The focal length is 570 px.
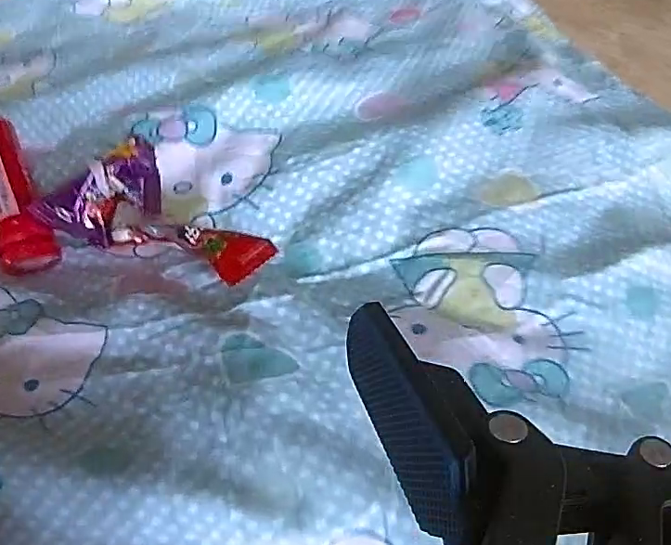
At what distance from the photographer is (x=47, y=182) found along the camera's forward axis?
28.5 cm

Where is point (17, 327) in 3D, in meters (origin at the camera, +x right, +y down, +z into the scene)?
(-0.140, 0.029, 0.227)

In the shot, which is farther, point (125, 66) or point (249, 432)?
point (125, 66)

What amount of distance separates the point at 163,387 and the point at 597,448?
0.591 feet

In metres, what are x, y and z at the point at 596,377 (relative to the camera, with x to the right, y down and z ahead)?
(0.124, 0.052, 0.244)

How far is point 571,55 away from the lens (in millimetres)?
421

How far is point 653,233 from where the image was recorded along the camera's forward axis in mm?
292

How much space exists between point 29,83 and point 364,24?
10.62 inches

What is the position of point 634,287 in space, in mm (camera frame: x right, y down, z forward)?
(157, 15, 267)

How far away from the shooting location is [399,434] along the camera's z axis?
101 mm

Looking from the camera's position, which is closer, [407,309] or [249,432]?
[249,432]

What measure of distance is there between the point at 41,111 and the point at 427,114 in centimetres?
23.7

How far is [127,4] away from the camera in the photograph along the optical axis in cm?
42.8

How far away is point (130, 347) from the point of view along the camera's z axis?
229mm

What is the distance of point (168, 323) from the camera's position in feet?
0.774

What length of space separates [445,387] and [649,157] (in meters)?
0.302

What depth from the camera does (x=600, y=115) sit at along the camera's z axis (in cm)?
34.4

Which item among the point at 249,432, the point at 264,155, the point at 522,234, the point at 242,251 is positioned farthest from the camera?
the point at 264,155

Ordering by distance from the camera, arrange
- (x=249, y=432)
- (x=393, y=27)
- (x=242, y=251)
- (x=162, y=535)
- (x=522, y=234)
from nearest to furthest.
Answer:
(x=162, y=535) → (x=249, y=432) → (x=242, y=251) → (x=522, y=234) → (x=393, y=27)

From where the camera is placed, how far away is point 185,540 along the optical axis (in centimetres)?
18.2

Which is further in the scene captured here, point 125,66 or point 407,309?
point 125,66

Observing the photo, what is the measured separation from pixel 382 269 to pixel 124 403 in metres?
0.143

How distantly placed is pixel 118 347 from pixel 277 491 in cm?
9.3
